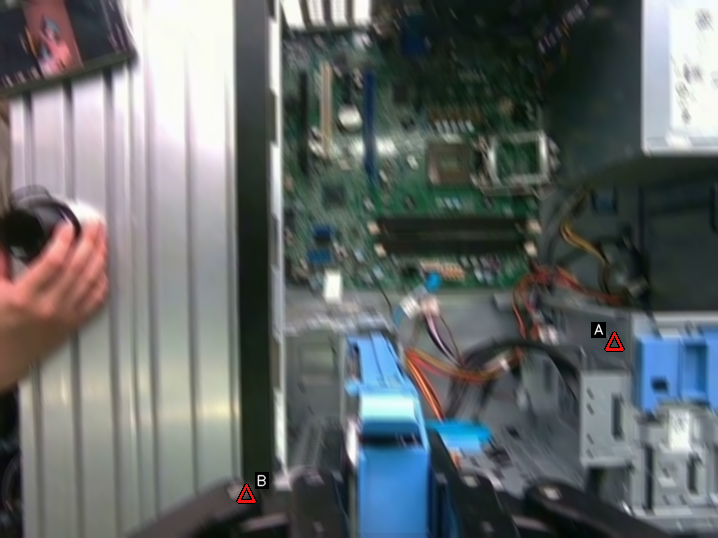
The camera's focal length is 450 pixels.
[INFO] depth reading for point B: 0.10 m
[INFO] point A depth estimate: 0.30 m
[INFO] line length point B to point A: 0.29 m
